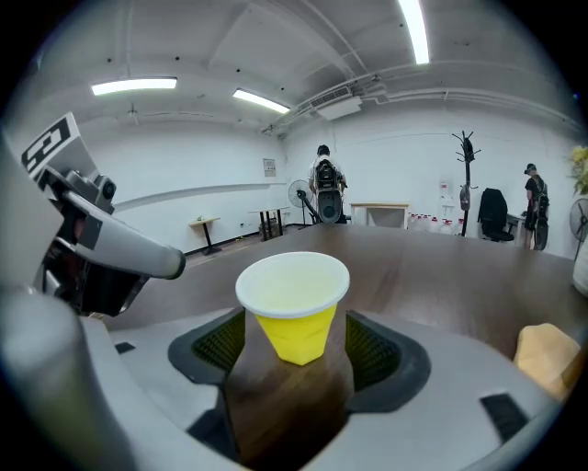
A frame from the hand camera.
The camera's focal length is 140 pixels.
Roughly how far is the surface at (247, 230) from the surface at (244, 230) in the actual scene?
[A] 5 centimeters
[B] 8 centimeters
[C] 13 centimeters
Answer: B
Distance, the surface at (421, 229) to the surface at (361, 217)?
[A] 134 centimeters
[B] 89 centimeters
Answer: A
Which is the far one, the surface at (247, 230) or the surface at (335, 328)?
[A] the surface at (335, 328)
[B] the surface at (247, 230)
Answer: B
